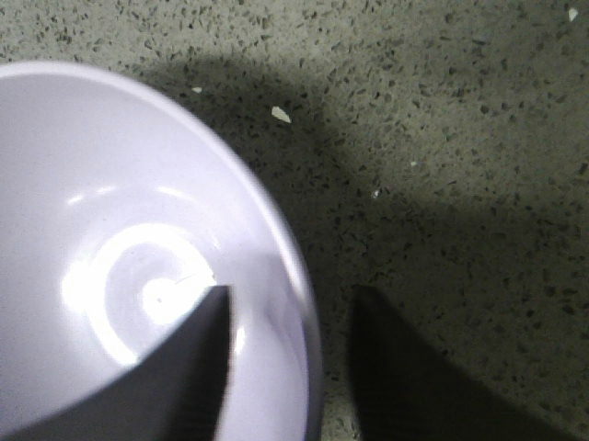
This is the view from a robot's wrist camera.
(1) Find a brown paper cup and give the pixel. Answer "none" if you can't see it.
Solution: none
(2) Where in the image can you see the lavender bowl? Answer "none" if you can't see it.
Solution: (109, 184)
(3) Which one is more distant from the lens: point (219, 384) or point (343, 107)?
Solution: point (343, 107)
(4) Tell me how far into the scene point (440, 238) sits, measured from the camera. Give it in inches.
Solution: 5.3 inches
